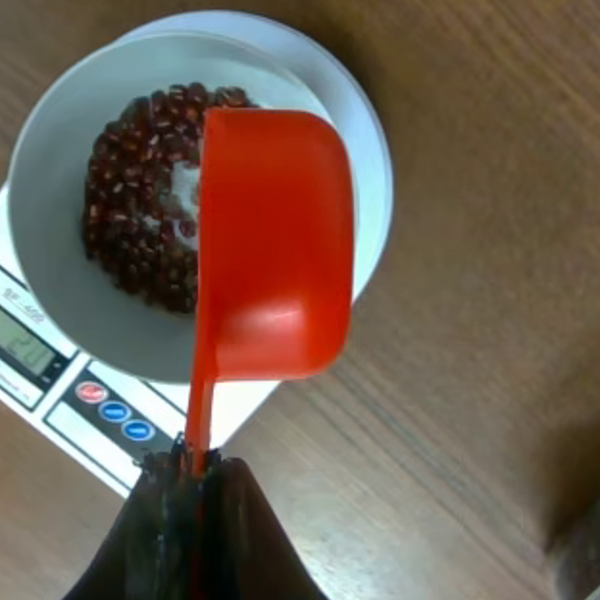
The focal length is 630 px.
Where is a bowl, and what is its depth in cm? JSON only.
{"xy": [50, 174], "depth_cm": 23.3}
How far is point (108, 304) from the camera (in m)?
0.246
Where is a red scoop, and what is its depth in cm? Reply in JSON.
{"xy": [272, 241], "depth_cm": 11.5}
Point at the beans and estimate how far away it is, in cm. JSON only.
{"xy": [127, 202], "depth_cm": 25.2}
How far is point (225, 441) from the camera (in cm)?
31.7
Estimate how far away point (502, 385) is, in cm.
29.4
